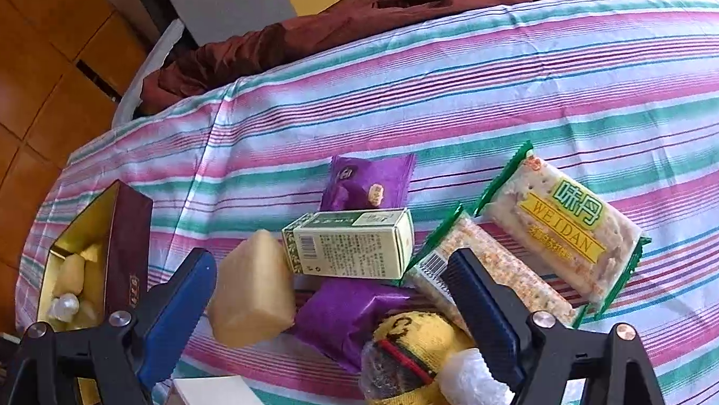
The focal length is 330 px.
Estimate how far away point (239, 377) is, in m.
0.190
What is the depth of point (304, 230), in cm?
18.7
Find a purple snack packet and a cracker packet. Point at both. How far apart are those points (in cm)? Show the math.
Purple snack packet: pixel (359, 184), depth ≈ 20.8 cm
Cracker packet: pixel (587, 242), depth ≈ 13.5 cm
Difference across the image ≈ 12.6 cm
Depth difference = 20.8 - 13.5 = 7.3 cm
Straight-line distance = √(difference across the image² + depth difference²) = √(12.6² + 7.3²) = 14.6 cm
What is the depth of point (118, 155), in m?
0.513
